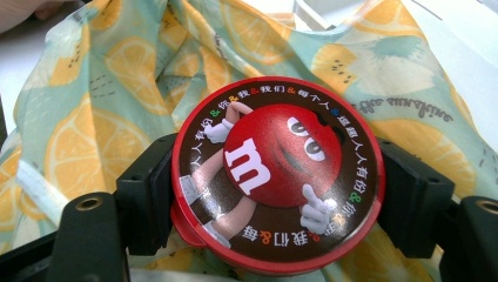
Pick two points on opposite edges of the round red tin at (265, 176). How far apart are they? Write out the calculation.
True size ~ 5.4 cm
Endpoints: (173, 176), (383, 176)
Size in pixels = 383 - 173 = 210 px
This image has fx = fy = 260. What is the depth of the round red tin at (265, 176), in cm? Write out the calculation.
Distance = focal length * true size / size in pixels = 260 * 5.4 / 210 = 6.7 cm
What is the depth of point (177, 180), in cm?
6.5
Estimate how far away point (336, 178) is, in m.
0.065
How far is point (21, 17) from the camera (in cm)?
19.6
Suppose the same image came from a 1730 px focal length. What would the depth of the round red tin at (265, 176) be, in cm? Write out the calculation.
Distance = focal length * true size / size in pixels = 1730 * 5.4 / 210 = 44.5 cm
